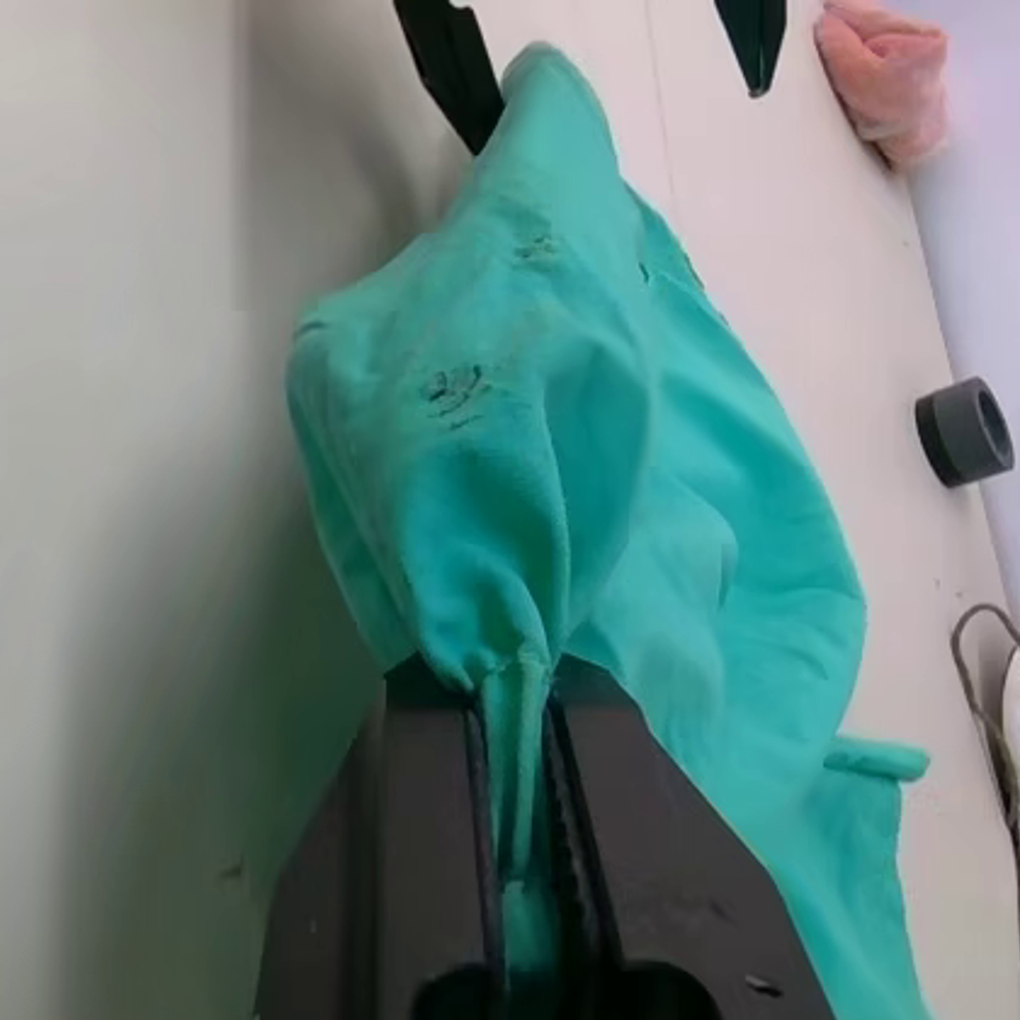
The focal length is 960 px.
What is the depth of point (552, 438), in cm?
10.4
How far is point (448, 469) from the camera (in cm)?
9.2
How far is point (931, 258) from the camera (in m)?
0.74
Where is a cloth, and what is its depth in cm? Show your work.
Pixel: (885, 59)
Opposite edges: (831, 83), (943, 83)
Size in pixels = 943 − 831 = 112 px
True size ≈ 7.5 cm
Depth = focal length × true size ÷ size in pixels = 960 × 7.5 ÷ 112 = 64.3 cm
